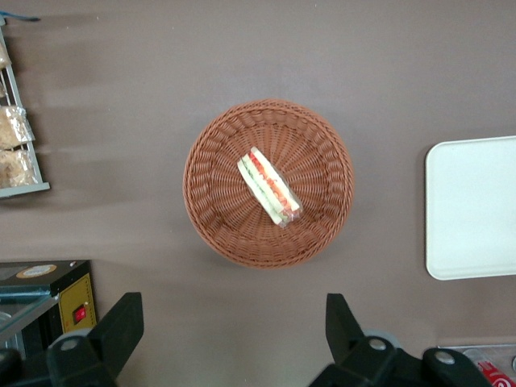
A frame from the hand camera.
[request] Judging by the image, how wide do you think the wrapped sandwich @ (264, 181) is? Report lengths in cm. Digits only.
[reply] 5.1
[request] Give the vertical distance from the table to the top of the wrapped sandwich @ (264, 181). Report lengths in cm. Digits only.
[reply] 13.0
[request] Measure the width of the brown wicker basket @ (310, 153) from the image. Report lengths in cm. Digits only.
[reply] 28.9
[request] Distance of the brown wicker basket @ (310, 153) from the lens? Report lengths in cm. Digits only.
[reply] 56.6
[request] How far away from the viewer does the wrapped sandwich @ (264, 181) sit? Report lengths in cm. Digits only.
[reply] 50.1
